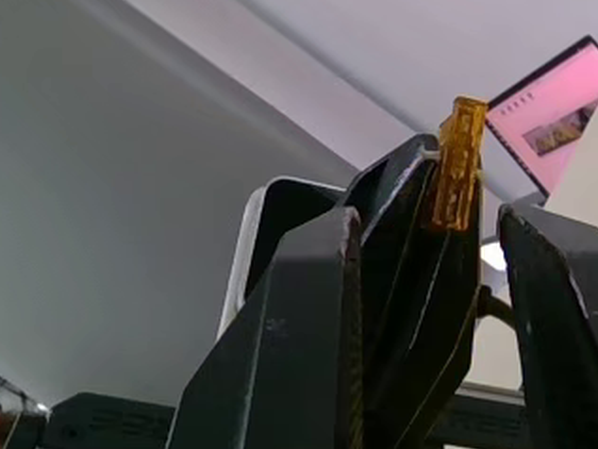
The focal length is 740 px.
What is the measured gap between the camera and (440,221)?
104mm

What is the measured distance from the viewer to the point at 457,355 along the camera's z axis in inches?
4.49

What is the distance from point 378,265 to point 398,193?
11 millimetres

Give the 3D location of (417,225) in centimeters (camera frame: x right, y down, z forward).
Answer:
(1.7, 0.0, 10.6)

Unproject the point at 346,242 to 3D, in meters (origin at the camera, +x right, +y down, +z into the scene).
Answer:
(0.005, 0.002, 0.082)

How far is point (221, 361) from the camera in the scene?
7.1 cm

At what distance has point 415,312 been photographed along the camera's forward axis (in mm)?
108

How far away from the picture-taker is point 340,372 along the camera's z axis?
0.065 m

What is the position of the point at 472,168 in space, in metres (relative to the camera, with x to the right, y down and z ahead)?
(0.025, -0.008, 0.105)

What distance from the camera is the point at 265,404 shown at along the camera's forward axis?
6.4 centimetres

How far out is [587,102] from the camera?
1.058 metres

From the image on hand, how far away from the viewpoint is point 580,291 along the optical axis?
0.235 ft

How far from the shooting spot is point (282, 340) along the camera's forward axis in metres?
0.069
